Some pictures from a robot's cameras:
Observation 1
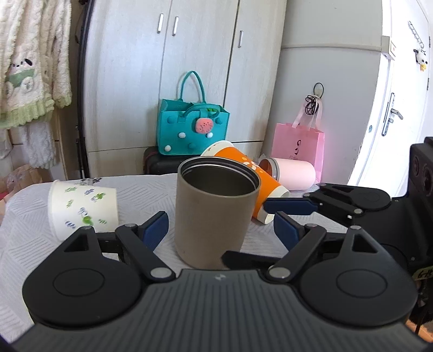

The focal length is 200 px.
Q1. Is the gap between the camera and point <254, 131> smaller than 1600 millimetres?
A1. yes

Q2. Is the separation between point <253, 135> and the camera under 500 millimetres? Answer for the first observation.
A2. no

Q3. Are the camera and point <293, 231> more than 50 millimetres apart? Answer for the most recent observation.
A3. yes

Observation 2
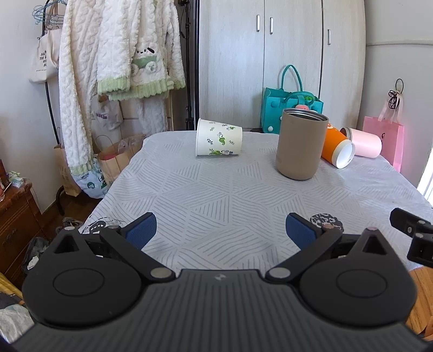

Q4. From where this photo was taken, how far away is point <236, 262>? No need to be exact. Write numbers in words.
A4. one hundred seventy-four millimetres

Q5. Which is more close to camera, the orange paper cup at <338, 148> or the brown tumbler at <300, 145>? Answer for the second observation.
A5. the brown tumbler

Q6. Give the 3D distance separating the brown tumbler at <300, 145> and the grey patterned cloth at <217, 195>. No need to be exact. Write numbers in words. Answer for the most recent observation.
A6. one hundred forty-one millimetres

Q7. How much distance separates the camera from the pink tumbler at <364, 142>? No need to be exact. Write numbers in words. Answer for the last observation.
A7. three hundred seventy-six millimetres

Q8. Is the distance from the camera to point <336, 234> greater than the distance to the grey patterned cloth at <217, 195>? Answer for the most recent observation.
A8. no

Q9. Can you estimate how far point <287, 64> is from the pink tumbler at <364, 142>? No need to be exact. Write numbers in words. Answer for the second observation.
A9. seven hundred forty-four millimetres

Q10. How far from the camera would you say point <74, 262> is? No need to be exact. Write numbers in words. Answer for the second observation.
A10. fifty-three millimetres

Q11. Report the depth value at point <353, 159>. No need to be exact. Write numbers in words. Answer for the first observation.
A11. seven hundred thirty-three millimetres

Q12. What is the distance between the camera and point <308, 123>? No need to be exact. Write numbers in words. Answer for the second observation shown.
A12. two hundred fifty-six millimetres

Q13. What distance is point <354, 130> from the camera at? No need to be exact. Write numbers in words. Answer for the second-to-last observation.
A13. seven hundred sixteen millimetres

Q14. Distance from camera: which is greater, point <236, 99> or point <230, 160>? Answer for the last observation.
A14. point <236, 99>

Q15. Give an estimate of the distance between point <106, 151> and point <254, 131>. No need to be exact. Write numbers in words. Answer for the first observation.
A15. eight hundred fifty-one millimetres

